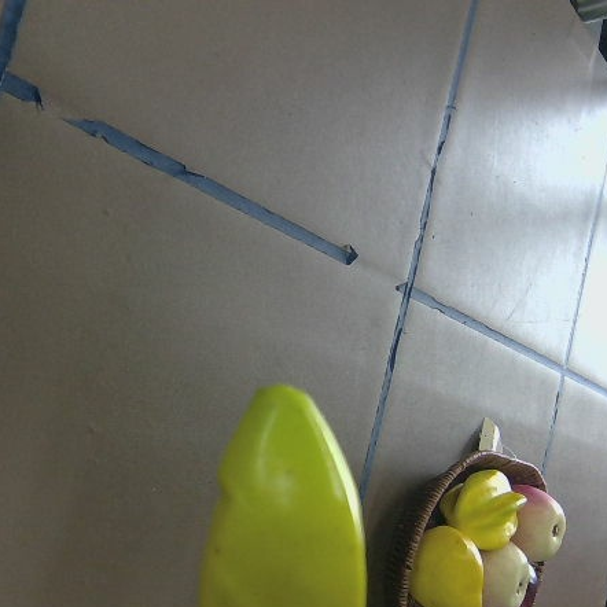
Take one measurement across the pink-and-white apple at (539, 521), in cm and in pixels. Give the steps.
Actual size ≈ 7.1 cm
Endpoints: (539, 489), (539, 560)
Size in the image = 560 - 489 = 71 px
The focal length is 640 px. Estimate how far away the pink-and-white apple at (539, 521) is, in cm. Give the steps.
Distance = focal length × actual size / size in the image = 640 × 7.1 / 71 = 64.0 cm
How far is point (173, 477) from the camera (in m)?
0.418
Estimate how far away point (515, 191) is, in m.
0.695
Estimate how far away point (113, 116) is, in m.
0.359
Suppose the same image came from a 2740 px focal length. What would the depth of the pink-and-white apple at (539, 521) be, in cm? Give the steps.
Distance = focal length × actual size / size in the image = 2740 × 7.1 / 71 = 274.0 cm
